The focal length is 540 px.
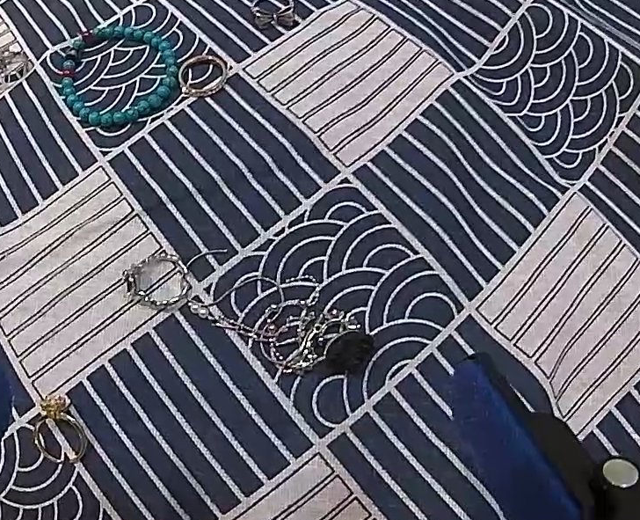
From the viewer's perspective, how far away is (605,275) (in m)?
0.204

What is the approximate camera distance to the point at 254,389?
19.0cm

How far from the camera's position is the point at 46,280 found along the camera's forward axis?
198mm

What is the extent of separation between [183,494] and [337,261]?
10.4cm

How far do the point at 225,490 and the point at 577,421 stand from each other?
13.4cm

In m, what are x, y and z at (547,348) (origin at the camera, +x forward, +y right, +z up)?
(0.197, 0.089, -0.035)

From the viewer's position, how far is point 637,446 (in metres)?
0.182

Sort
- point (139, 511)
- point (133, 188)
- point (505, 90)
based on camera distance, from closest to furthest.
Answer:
point (139, 511) → point (133, 188) → point (505, 90)

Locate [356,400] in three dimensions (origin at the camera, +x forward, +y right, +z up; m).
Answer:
(0.190, 0.014, -0.050)

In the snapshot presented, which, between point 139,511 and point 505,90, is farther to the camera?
point 505,90

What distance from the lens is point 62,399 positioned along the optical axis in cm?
18.3

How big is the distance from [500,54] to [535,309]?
0.408 ft

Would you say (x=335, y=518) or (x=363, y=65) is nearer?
(x=335, y=518)

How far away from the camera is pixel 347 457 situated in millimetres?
183

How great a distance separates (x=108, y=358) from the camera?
0.191 m

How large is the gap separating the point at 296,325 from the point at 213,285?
0.035 m

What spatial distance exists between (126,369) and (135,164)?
0.287 ft

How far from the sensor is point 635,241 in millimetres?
207

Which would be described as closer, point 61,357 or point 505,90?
point 61,357

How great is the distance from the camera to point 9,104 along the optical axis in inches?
8.90

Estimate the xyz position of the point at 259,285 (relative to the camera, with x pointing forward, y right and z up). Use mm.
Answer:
(204, -23, -10)

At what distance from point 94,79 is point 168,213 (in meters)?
0.085

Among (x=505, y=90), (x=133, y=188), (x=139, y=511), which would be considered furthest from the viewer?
(x=505, y=90)
